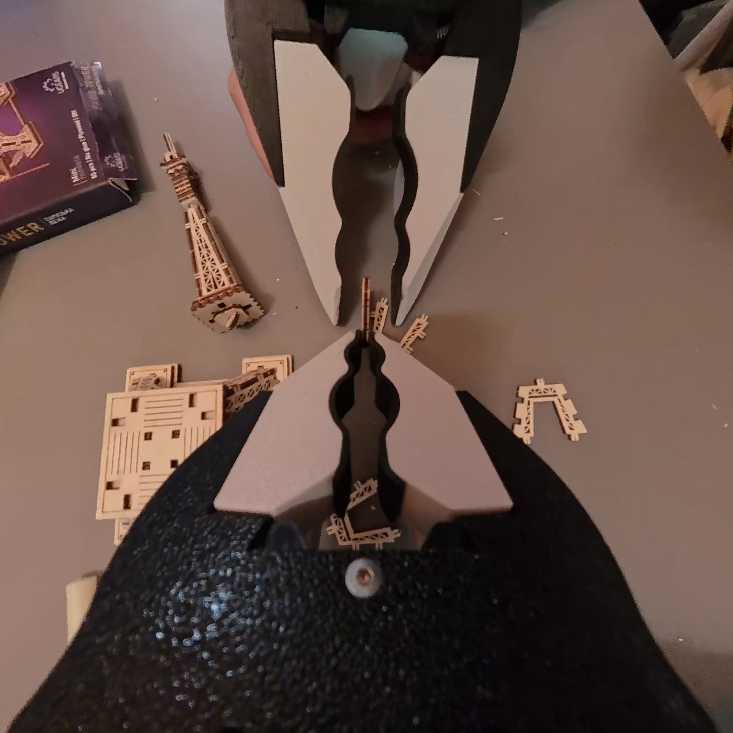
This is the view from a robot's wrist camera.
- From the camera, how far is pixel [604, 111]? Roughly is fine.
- Pixel [604, 111] lies at roughly 19 cm from the camera.
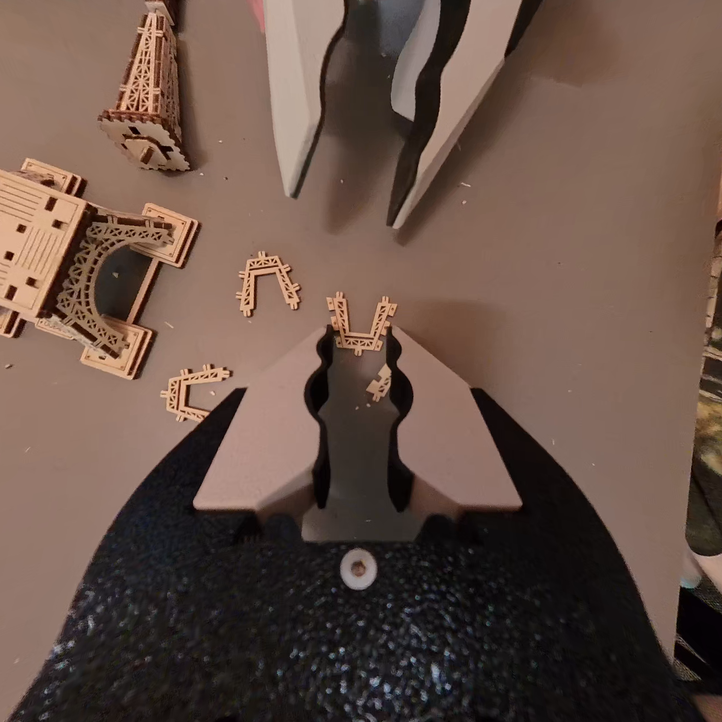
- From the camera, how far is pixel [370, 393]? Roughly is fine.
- Pixel [370, 393] lies at roughly 15 cm from the camera.
